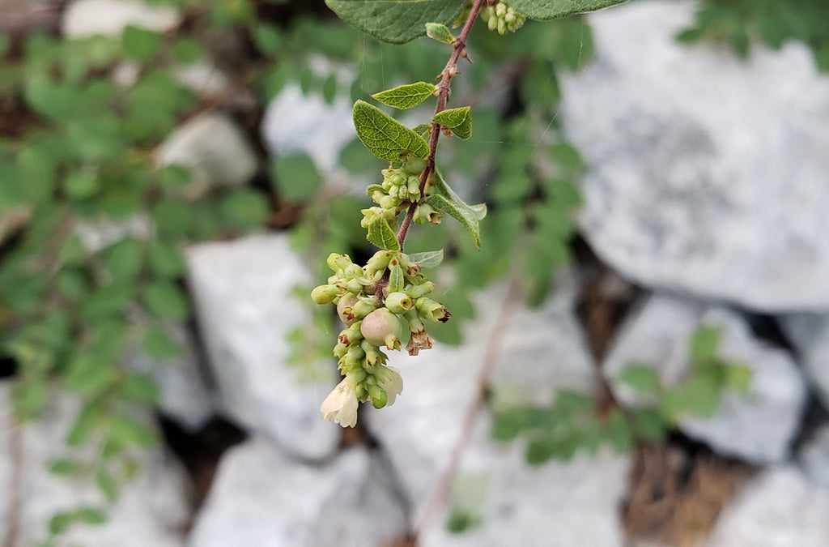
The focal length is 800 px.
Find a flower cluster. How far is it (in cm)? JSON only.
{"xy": [376, 327], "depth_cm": 14.0}
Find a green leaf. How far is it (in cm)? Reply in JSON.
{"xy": [386, 134], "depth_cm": 14.2}
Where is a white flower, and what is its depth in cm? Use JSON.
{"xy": [341, 405], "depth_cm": 14.8}
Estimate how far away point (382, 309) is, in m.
0.14
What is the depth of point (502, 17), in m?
0.16
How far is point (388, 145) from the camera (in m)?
0.14
